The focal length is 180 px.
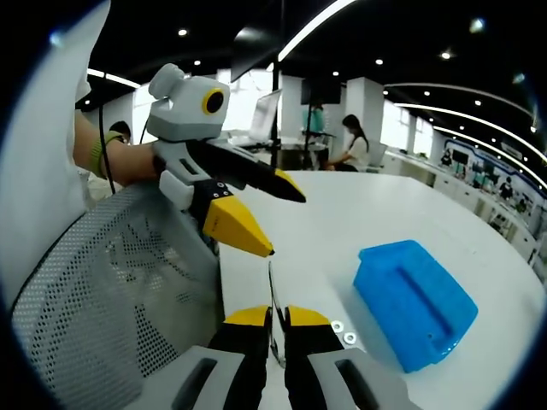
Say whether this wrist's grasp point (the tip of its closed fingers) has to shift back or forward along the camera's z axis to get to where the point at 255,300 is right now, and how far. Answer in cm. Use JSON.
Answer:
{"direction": "forward", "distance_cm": 7.2}

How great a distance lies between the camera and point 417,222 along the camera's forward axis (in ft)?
1.27

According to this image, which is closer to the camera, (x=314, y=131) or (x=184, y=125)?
(x=184, y=125)

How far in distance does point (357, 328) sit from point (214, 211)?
189 mm

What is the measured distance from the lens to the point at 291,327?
0.253ft

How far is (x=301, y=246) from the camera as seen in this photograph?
295 mm

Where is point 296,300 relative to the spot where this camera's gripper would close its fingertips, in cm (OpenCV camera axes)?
(2.0, 3.6, 7.5)

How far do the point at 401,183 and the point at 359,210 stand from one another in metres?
0.57

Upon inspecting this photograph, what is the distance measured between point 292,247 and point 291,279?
71 millimetres

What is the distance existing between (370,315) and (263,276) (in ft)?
0.49

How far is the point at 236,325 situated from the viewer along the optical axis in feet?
0.24

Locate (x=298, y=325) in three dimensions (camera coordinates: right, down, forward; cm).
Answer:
(1.1, 5.3, 7.9)

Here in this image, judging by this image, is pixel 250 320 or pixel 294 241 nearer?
pixel 250 320

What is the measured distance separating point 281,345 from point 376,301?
0.12 m

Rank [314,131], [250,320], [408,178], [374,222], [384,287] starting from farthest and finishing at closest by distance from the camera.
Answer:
[314,131] > [408,178] > [374,222] > [384,287] > [250,320]

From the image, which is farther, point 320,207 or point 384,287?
point 320,207

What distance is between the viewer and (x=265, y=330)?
71 millimetres

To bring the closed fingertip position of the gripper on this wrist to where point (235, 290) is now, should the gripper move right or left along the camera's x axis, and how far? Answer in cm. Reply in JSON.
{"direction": "left", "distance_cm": 5.4}

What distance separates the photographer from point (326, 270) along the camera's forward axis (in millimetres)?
245

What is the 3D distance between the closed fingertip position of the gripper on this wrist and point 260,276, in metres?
0.11

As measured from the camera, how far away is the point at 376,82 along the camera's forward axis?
2.69m

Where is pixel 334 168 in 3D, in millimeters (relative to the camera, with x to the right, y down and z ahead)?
(708, -609, 2050)

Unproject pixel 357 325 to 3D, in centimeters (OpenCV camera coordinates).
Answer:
(9.2, 12.1, 16.3)

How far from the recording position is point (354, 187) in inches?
23.74

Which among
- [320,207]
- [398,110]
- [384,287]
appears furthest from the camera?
[398,110]

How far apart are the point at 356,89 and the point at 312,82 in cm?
254.9

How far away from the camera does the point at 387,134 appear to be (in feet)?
13.41
